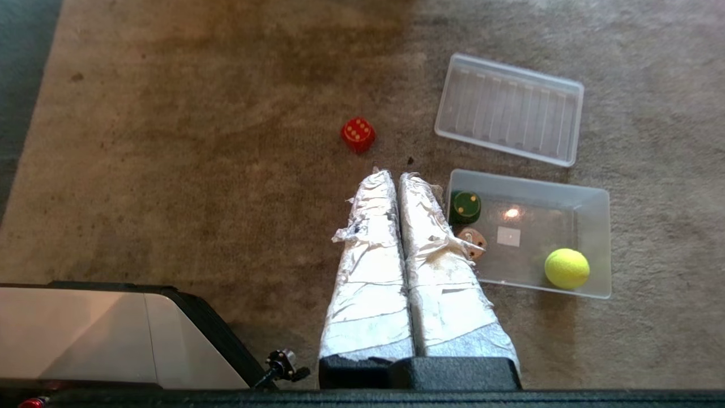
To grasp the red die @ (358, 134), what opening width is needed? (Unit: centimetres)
6.3
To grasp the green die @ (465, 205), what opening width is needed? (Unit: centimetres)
5.4
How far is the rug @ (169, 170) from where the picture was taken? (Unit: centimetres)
69.5
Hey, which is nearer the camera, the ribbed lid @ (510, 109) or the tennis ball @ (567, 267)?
tennis ball
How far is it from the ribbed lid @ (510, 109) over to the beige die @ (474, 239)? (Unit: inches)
11.5
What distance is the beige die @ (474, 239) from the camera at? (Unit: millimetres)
608
